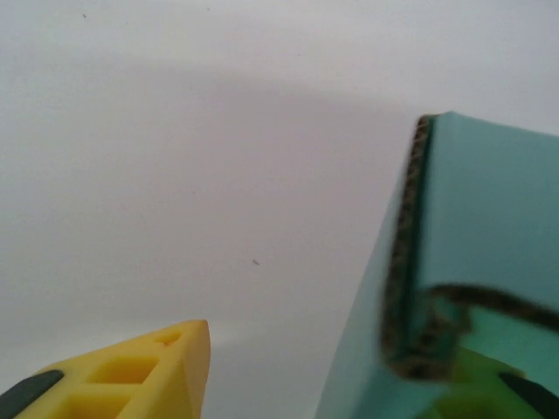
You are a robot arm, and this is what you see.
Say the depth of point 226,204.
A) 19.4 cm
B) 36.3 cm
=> A)
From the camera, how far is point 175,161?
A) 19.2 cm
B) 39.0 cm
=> A)
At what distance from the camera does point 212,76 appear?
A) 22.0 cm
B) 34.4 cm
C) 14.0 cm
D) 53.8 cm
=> A)
